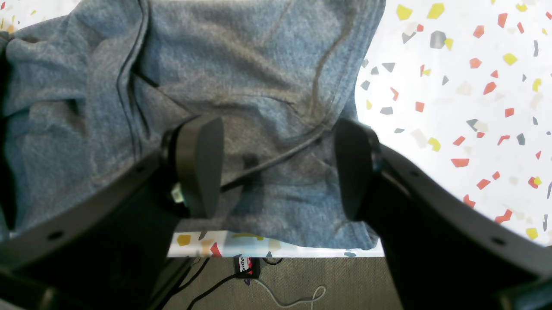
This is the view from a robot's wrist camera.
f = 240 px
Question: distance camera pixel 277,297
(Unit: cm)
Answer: Somewhere near 102.0 centimeters.

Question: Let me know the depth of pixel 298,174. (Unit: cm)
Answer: It's roughly 18.9 centimeters from the lens.

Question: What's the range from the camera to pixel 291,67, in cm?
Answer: I'd say 18.0 centimeters.

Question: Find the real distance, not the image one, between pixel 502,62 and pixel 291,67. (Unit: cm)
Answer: About 17.7 centimeters, straight-line.

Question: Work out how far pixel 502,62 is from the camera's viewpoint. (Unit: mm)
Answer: Somewhere near 193 millimeters.

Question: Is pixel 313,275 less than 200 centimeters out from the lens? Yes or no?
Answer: Yes

